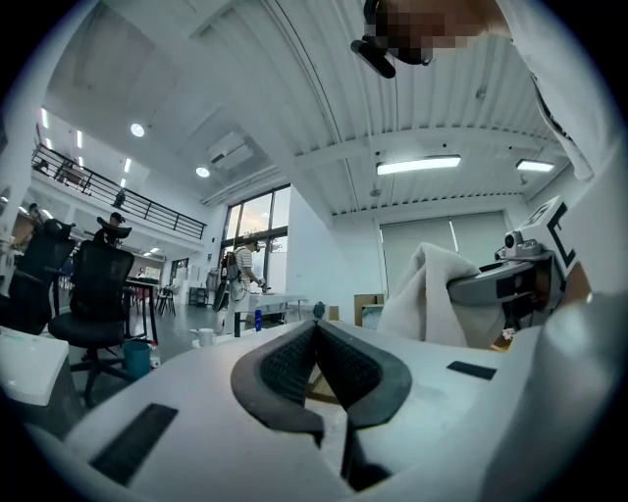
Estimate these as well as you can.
Of the pair the surface at (x=304, y=162) and the surface at (x=368, y=312), the one farther out is the surface at (x=368, y=312).
In terms of distance to the camera, between the surface at (x=301, y=226) and the surface at (x=335, y=256) the larger belongs to the surface at (x=301, y=226).
From the lens, the surface at (x=283, y=202) is about 5.56 metres away.
The surface at (x=423, y=211) is at a depth of 3.35 metres.
The camera sees the surface at (x=335, y=227) at a depth of 4.08 metres.
Measured point to point, the surface at (x=423, y=211) and the surface at (x=335, y=227) are 2.45 metres apart.
